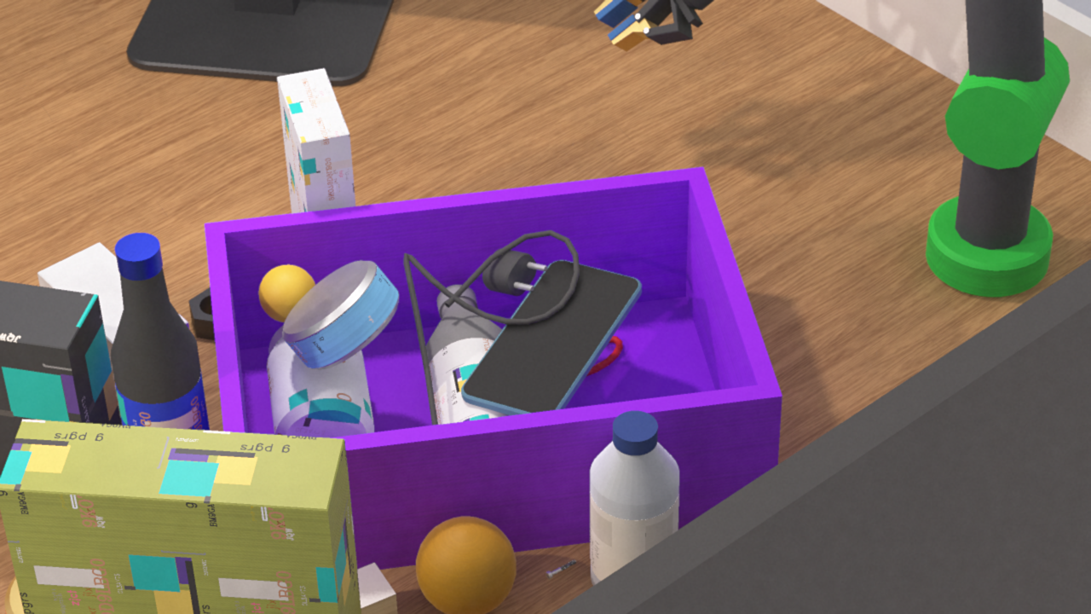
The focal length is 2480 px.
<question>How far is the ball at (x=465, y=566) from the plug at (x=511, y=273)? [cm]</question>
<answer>About 27 centimeters</answer>
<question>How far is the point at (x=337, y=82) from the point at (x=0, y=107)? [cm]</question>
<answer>About 29 centimeters</answer>
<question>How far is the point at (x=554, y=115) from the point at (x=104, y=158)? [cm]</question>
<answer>About 39 centimeters</answer>
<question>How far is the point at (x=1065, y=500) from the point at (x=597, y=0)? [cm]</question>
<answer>About 114 centimeters</answer>
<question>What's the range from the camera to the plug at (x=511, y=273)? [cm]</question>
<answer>About 184 centimeters</answer>
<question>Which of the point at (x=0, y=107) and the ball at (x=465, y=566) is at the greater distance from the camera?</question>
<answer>The point at (x=0, y=107)</answer>
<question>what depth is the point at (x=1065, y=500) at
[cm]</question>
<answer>About 122 centimeters</answer>
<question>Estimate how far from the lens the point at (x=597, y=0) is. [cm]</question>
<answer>About 228 centimeters</answer>
